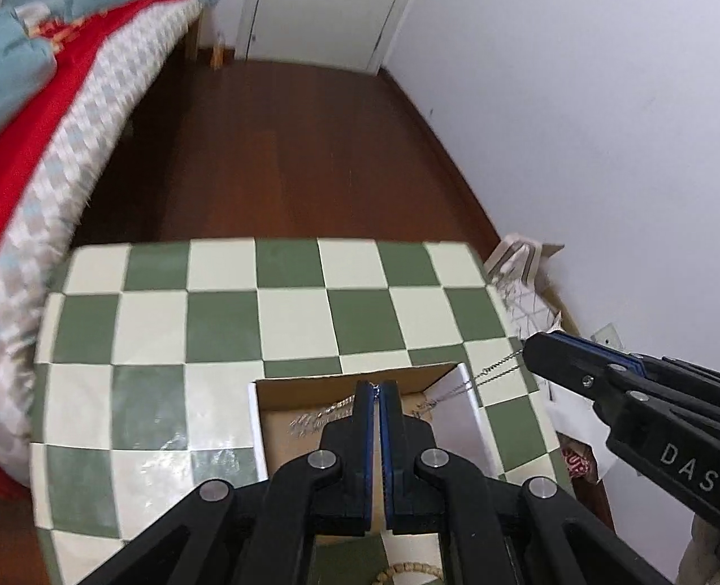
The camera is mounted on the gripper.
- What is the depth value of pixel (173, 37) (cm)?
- Pixel (173, 37) sits about 77.6 cm away.
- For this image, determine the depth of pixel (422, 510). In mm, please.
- Looks like 62 mm.
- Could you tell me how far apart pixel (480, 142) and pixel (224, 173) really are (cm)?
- Just about 94.9 cm.
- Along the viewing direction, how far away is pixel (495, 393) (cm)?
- Around 36.0 cm.
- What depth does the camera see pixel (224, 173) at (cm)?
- The depth is 104.9 cm.
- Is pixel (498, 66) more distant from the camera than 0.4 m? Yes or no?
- Yes.
